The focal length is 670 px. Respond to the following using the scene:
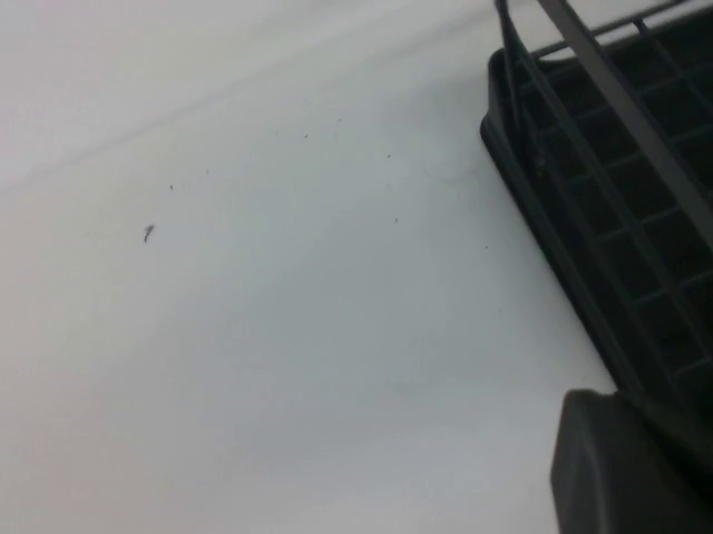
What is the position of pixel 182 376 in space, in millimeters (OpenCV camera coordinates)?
(-88, 52, 350)

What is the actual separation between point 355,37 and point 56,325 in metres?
0.249

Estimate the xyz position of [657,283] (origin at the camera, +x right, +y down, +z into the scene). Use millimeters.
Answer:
(134, 3, 297)

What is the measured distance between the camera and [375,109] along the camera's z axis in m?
0.392

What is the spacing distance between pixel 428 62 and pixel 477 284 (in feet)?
0.484

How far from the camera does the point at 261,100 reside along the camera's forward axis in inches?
16.61

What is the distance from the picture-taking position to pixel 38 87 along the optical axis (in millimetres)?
484

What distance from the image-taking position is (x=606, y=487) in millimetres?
81

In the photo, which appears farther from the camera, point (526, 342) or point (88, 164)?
point (88, 164)

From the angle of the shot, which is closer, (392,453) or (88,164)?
(392,453)

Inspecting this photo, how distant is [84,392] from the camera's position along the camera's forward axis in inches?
14.22

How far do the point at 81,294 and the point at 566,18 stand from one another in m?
0.298

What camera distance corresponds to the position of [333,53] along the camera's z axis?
42.0cm

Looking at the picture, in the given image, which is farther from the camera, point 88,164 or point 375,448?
point 88,164

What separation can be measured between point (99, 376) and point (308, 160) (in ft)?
0.544

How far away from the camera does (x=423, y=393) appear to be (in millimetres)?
306

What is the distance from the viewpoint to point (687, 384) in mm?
272

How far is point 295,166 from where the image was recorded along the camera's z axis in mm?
392

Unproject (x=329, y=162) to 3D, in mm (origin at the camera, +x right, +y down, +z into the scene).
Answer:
(-13, -65, 386)

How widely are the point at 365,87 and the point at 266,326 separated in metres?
0.157

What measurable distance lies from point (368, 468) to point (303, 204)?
0.154 meters
